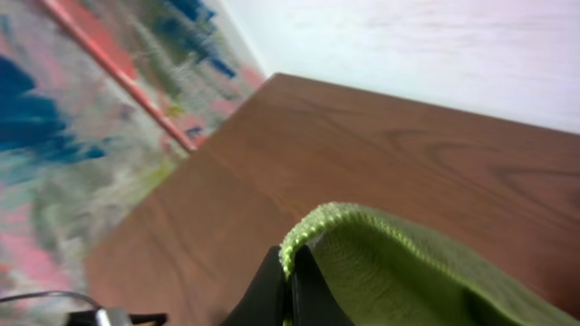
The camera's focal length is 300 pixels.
So how far away from us is the surface at (16, 51) in this picture? (Unit: centimetres)
77.7 cm.
dist the surface at (546, 282) to the surface at (110, 71)? (Unit: centimetres)
110.9 cm.
Report the depth value at the surface at (97, 64). (Unit: centimetres)
88.4 cm.
I want to know how far the surface at (112, 154) is from the surface at (97, 64). (Unit: centimetres)
30.2 cm.
Checking: how far is the surface at (66, 194) from my camera right now? (Unit: centimetres)
98.4 cm.
How far is the surface at (112, 154) from me, looking through this camera? (Unit: centimetres)
101.7 cm.
From this vantage point, how far off is the surface at (546, 282)? (Unit: centimetres)
33.4 cm.
